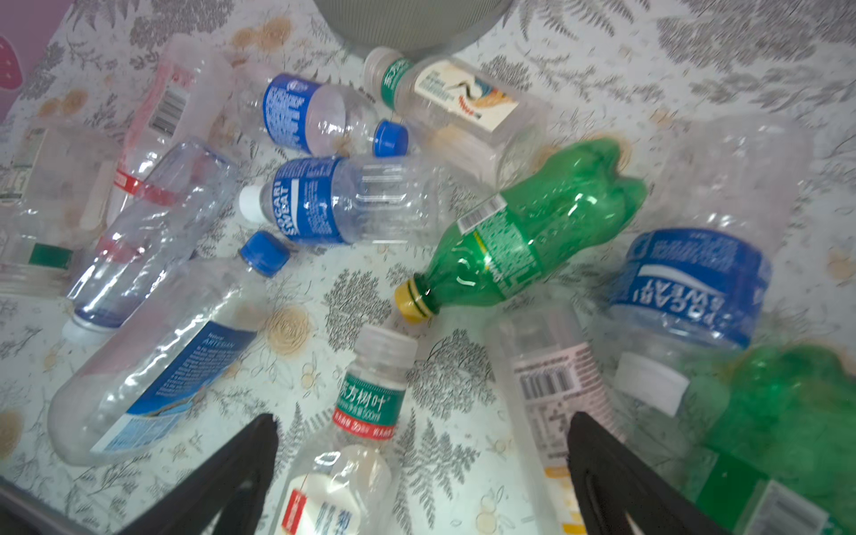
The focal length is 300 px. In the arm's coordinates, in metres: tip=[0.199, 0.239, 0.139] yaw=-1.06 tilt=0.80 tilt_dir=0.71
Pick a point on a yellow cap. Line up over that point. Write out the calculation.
Yellow cap: pixel (414, 309)
Spot straight below the gripper: (455, 393)
Gap right in the image ≈ -0.024 m
Gap up in the image ≈ 0.052 m
Image right, in the arm's axes = (cos(yaw), sin(yaw)) = (cos(-1.06), sin(-1.06)) = (0.489, -0.872)
Image up, in the arm's axes = (-sin(yaw), cos(yaw)) = (0.872, 0.489)
Move = gap right * image right + gap up * image up = -0.024 * (0.489, -0.872) + 0.052 * (0.872, 0.489) = (0.034, 0.046) m
New position = tip + move = (0.199, 0.239) + (0.034, 0.046) = (0.233, 0.285) m
Distance to move = sqrt(0.034^2 + 0.046^2) = 0.057 m
Already lined up (within 0.02 m)? 0.057 >= 0.02, so no
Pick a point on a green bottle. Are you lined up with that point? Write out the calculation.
Green bottle: pixel (566, 210)
Spot straight below the gripper: (455, 393)
Gap right in the image ≈ 0.072 m
Gap up in the image ≈ 0.096 m
Image right, in the arm's axes = (cos(yaw), sin(yaw)) = (cos(-1.06), sin(-1.06)) = (0.489, -0.872)
Image up, in the arm's axes = (-sin(yaw), cos(yaw)) = (0.872, 0.489)
Move = gap right * image right + gap up * image up = 0.072 * (0.489, -0.872) + 0.096 * (0.872, 0.489) = (0.119, -0.016) m
New position = tip + move = (0.199, 0.239) + (0.119, -0.016) = (0.318, 0.223) m
Distance to move = sqrt(0.119^2 + (-0.016)^2) = 0.120 m
Lined up (within 0.02 m)? 0.120 >= 0.02, so no
